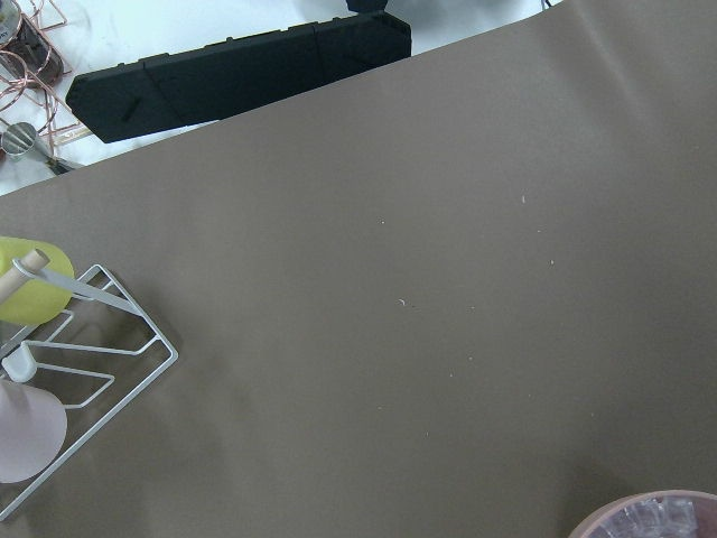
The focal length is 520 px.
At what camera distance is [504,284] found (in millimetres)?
517

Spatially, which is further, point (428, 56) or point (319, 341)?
point (428, 56)

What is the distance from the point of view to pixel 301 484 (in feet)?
1.577

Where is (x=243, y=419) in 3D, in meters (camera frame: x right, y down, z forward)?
(-0.111, 0.141, 0.499)

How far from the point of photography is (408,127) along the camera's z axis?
566mm

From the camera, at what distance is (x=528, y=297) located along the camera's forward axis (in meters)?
0.512

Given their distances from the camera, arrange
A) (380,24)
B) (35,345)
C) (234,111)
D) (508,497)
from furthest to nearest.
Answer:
(234,111), (380,24), (35,345), (508,497)

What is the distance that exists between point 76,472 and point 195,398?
5.13 inches

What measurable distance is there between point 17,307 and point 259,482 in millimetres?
255

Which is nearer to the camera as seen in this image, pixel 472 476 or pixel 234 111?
pixel 472 476

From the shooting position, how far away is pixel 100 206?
56.4 centimetres

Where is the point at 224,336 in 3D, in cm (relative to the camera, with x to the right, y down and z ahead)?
(-13.4, 6.5, 52.0)

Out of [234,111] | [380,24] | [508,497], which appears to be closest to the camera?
[508,497]

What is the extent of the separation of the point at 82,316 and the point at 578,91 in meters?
0.576

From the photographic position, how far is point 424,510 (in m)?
0.469

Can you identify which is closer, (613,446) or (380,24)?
(613,446)

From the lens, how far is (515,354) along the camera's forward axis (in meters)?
0.499

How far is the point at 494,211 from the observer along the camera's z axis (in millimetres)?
537

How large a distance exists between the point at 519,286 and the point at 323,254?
19.9cm

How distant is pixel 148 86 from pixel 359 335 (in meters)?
0.360

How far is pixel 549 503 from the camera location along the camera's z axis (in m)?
0.464

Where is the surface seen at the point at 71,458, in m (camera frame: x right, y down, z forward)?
(-0.276, 0.179, 0.498)

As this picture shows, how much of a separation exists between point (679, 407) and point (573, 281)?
147 mm
